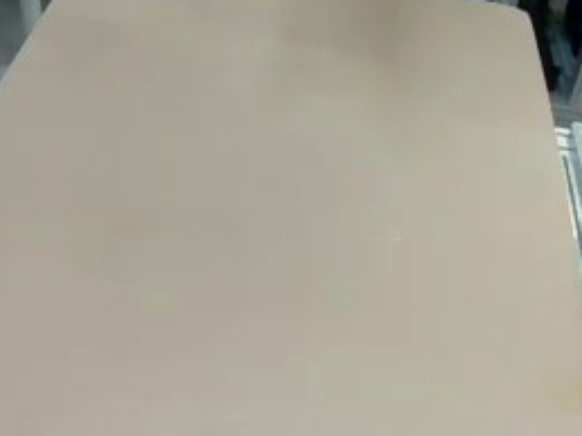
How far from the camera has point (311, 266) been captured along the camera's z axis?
2.255 feet

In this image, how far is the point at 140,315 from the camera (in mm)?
634

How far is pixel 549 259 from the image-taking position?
718 mm

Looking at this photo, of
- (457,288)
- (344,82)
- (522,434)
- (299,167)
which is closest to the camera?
(522,434)

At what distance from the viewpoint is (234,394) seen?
587mm

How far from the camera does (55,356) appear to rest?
1.958 feet

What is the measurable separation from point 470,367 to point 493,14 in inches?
22.66

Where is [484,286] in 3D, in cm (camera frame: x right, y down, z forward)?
(16.7, 5.6, 68.8)

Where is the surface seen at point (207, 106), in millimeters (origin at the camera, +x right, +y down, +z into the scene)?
(-84, -116, 840)

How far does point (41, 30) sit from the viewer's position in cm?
93.3

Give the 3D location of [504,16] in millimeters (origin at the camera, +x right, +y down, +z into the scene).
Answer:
(283, -265, 1032)

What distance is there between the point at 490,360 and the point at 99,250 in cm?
33.6

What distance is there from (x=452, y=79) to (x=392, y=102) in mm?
93

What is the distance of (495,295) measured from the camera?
681 mm

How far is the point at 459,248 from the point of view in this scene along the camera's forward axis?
28.23 inches

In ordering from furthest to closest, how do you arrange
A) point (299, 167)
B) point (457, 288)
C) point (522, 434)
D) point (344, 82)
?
point (344, 82) → point (299, 167) → point (457, 288) → point (522, 434)

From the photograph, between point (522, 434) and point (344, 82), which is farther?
point (344, 82)

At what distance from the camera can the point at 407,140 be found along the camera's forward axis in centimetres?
82.5

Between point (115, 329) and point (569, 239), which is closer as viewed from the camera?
point (115, 329)

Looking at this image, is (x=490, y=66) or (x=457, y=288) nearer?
(x=457, y=288)

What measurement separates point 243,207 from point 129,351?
0.612ft

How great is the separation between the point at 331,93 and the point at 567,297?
0.34m

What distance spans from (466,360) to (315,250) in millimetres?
160
